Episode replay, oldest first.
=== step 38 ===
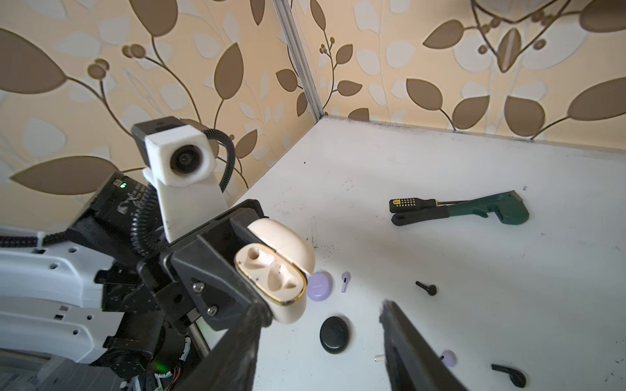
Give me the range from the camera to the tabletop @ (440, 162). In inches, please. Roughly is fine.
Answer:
21 inches.
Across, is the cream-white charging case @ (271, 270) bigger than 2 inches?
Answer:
No.
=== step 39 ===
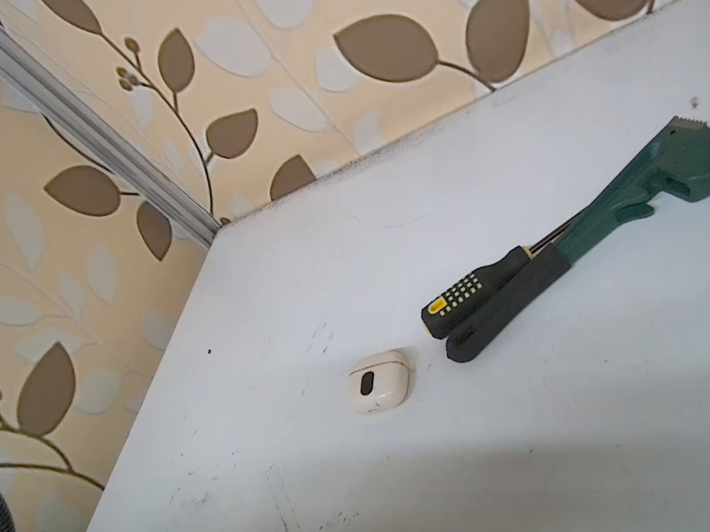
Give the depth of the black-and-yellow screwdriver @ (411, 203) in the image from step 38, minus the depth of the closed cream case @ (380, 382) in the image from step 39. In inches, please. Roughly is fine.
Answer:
3 inches.
